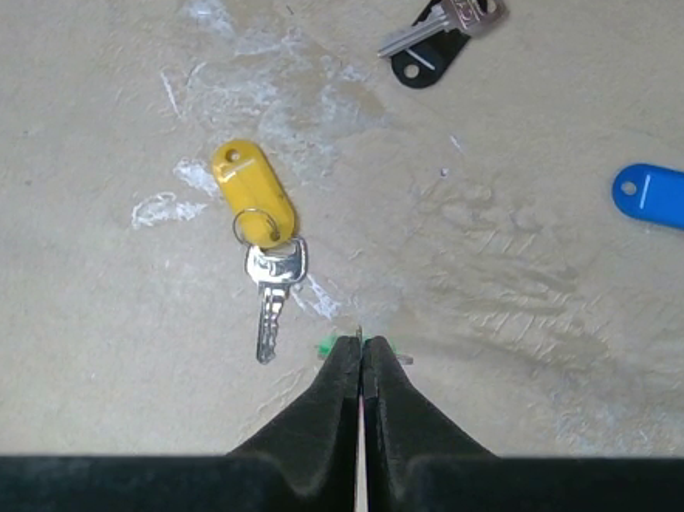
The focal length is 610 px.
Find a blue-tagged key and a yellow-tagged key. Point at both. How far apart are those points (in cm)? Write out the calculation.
Blue-tagged key: at (650, 192), depth ~ 22.9 cm
Yellow-tagged key: at (265, 223), depth ~ 24.6 cm
Difference across the image ~ 14.9 cm
Depth difference = 24.6 - 22.9 = 1.7 cm
Straight-line distance = sqrt(difference across the image**2 + depth difference**2) = sqrt(14.9**2 + 1.7**2) = 15.0 cm
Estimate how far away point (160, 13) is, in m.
0.262
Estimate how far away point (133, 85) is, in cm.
26.2
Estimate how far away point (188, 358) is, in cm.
25.4
